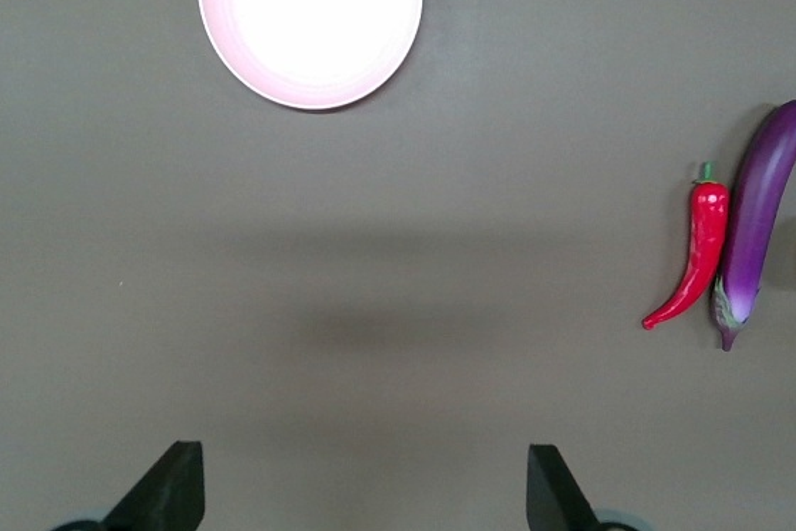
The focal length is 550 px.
If you measured straight from the red chili at (708, 198) to the purple eggplant at (772, 154) with a ruler, what would you get, in centimetres? about 6.6 centimetres
I'd like the real length of the purple eggplant, please. (Unit: centimetres) about 22.3 centimetres
